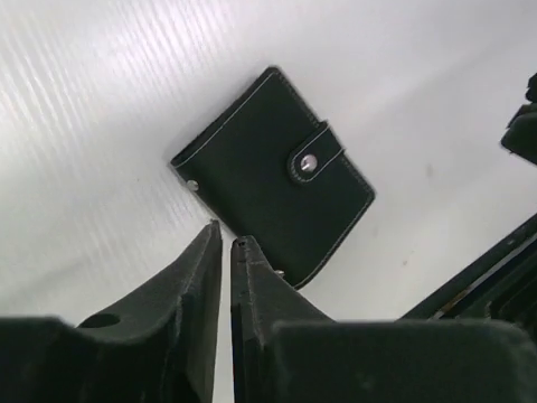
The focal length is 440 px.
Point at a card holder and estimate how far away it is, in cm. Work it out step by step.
Pixel: (270, 167)
Endpoints: (231, 229), (332, 133)
Apparent size = √((332 − 231)² + (229 − 133)²) = 139 px
Actual size ≈ 8.0 cm
Depth = focal length × actual size / apparent size = 440 × 8.0 / 139 = 25.3 cm
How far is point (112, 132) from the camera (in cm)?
21.5
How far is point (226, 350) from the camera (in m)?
0.252
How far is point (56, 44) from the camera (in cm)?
20.1
